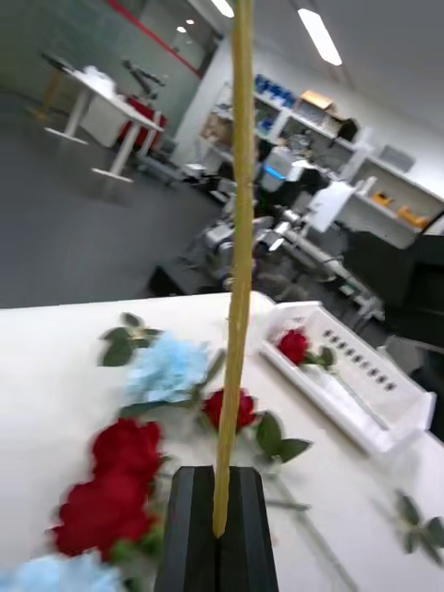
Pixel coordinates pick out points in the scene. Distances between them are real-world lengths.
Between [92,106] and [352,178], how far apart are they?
12.598ft

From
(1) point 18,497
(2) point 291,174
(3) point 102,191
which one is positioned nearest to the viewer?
(1) point 18,497

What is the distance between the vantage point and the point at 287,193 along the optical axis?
221.0 centimetres

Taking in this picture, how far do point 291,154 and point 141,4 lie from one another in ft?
15.633

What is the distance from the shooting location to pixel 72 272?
2.252 meters

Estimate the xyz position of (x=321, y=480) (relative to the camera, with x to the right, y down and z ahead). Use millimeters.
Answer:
(159, 290, 566)

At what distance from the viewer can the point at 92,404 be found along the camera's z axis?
45.5 cm

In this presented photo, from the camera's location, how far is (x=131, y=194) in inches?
168.18

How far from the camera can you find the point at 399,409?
875 millimetres

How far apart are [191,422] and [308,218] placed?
9.088ft

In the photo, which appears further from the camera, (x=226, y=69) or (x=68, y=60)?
(x=226, y=69)

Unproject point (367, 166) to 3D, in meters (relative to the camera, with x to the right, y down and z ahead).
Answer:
(2.140, -1.878, 5.227)

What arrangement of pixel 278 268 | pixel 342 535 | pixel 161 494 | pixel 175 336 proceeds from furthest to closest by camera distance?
pixel 278 268 → pixel 175 336 → pixel 342 535 → pixel 161 494

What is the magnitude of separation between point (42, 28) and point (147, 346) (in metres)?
5.894

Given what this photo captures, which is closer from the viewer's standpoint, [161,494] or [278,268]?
[161,494]

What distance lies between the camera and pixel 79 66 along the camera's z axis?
202.78 inches

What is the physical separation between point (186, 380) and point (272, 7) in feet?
18.162

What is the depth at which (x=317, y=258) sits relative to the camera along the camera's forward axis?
3003mm

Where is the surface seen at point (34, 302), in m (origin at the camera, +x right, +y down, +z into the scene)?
(-0.944, 0.034, 1.840)

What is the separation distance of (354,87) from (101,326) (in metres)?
5.909

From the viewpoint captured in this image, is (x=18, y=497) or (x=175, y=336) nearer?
(x=18, y=497)

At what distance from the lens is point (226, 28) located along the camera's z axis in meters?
6.032

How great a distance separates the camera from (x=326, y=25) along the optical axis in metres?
4.143
